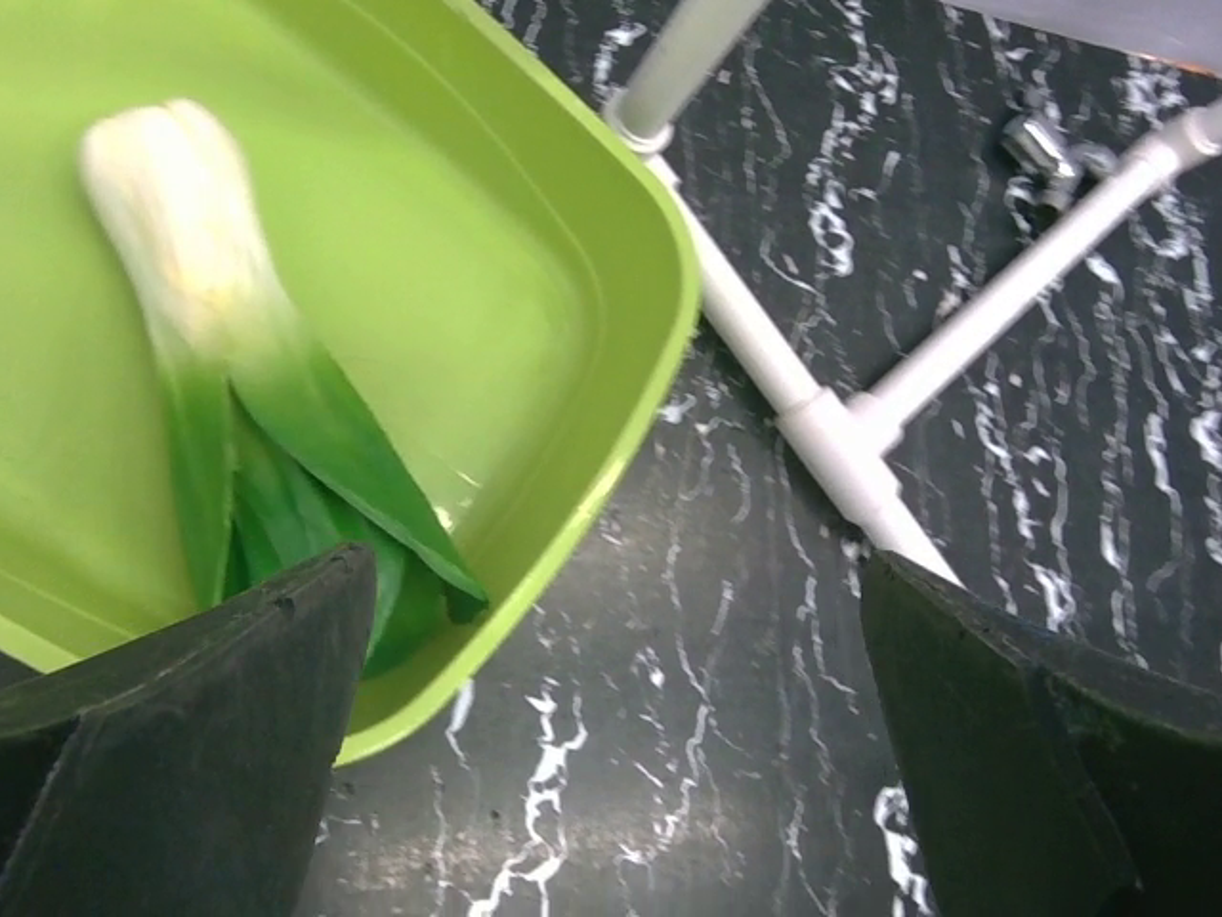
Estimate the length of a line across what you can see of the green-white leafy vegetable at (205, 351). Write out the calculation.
Actual size ≈ 22.6 cm
Opposite edges: (86, 135), (380, 669)
Apparent size = √((380 − 86)² + (669 − 135)²) = 610 px
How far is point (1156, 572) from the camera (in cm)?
52.8
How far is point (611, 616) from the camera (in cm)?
39.4
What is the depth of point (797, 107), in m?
0.48
